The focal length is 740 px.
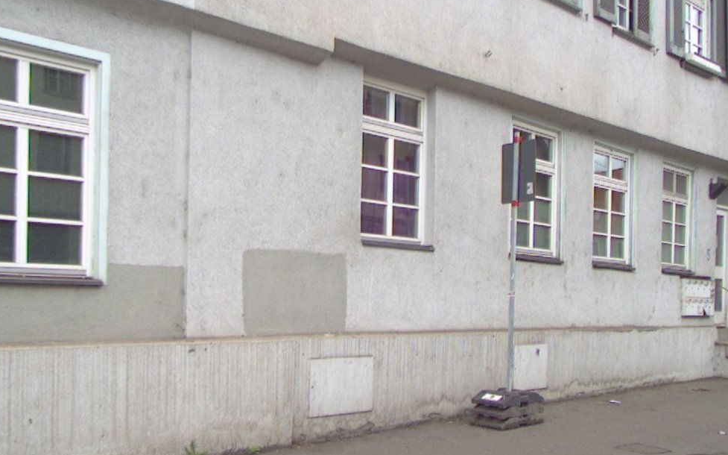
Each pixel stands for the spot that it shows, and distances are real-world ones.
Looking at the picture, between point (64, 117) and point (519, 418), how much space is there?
17.1 feet

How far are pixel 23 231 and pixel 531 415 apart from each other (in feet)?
17.7

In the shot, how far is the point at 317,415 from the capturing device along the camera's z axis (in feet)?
21.7

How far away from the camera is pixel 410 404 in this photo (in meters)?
7.54

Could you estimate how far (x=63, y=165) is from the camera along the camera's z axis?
17.6ft

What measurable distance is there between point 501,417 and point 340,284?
225 centimetres

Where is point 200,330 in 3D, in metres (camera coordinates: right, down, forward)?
(-1.35, 0.81, 5.96)

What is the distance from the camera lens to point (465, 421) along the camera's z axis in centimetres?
780

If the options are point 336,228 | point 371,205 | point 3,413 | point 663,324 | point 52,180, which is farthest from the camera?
point 663,324

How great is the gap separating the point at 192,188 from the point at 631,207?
25.0 ft

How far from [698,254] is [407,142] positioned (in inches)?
267

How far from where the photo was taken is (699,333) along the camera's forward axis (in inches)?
492

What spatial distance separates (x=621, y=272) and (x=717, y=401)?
2115mm

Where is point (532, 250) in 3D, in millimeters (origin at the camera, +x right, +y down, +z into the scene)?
(2102, 293, 9545)

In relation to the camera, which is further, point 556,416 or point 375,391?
point 556,416

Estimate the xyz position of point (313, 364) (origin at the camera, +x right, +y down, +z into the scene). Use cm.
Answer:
(-47, 120, 666)

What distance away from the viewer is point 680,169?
12.6 metres

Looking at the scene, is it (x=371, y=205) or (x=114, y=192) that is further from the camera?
(x=371, y=205)

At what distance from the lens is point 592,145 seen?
10520mm

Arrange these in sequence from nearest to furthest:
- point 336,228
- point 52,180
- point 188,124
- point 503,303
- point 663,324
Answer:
point 52,180, point 188,124, point 336,228, point 503,303, point 663,324

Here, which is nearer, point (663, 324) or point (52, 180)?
point (52, 180)

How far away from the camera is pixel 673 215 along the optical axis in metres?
12.4

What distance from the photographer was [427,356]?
7791 mm
